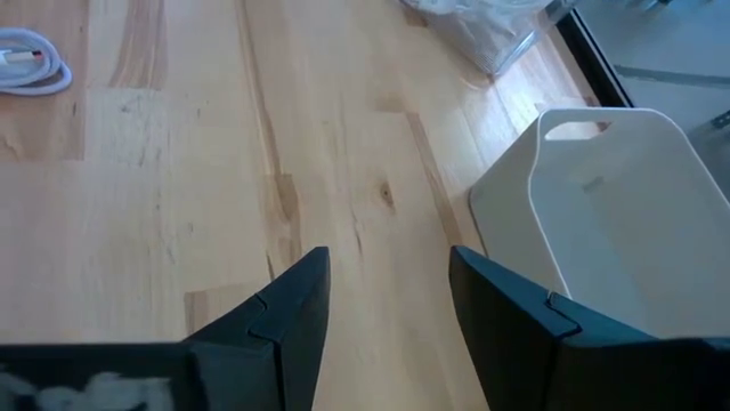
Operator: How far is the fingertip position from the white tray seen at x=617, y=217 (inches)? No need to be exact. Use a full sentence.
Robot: The white tray seen at x=617, y=217 lies roughly 11 inches from the fingertips.
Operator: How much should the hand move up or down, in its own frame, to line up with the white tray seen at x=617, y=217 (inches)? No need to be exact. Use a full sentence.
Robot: In the gripper's own frame, the vertical correction needed to align with the white tray seen at x=617, y=217 is 2 inches down.
